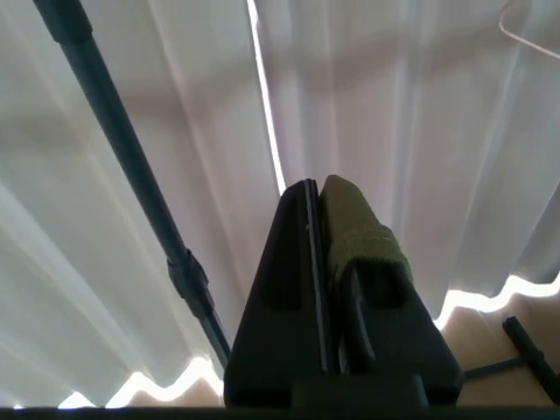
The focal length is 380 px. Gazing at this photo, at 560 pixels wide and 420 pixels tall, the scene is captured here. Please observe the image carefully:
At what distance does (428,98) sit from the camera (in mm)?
569

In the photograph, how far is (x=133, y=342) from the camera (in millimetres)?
878

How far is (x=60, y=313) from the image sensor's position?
0.765 metres

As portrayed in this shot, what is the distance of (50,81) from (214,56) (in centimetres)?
19.0

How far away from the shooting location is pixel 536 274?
1020mm

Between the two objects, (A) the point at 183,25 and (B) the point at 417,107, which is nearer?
(A) the point at 183,25

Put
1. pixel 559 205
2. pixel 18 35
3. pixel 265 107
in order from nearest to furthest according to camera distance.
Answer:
pixel 18 35
pixel 265 107
pixel 559 205

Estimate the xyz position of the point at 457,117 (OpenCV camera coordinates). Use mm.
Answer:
(289, -151, 606)

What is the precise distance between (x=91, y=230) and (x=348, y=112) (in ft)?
1.471

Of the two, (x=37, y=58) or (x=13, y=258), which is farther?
(x=13, y=258)

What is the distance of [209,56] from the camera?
18.42 inches

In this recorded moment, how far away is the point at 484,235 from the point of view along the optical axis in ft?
2.790

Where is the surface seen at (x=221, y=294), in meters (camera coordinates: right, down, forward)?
(-0.122, 0.175, 0.788)

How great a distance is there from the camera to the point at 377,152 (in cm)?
62.3

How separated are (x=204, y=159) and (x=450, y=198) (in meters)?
0.485

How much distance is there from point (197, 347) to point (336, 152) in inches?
25.74

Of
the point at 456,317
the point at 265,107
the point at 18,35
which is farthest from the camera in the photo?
the point at 456,317

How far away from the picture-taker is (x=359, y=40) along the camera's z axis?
49.0 cm

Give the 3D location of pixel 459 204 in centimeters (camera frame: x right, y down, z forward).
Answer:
(36.3, -1.1, 75.7)

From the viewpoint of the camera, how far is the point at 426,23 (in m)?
0.488

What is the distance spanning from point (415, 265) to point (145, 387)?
0.789m

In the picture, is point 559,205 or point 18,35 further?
point 559,205

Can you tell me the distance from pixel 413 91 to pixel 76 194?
0.521 meters
